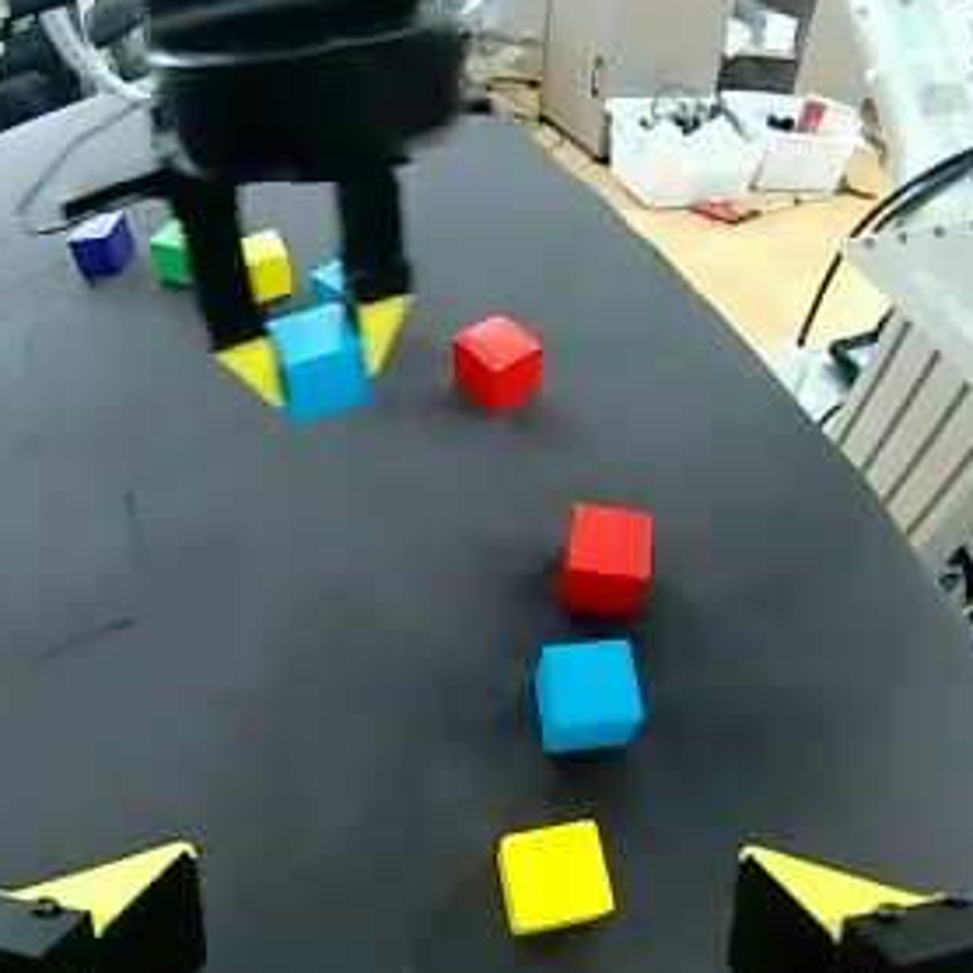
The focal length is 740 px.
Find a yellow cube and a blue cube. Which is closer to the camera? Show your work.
Yellow cube: at (551, 869), depth ≈ 21.4 cm
Blue cube: at (589, 687), depth ≈ 24.4 cm
Depths: 21.4 < 24.4
Closer to the camera: yellow cube
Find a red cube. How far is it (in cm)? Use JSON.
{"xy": [495, 355], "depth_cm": 32.3}
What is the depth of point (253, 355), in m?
0.240
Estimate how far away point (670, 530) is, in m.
0.313
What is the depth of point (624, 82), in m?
1.661
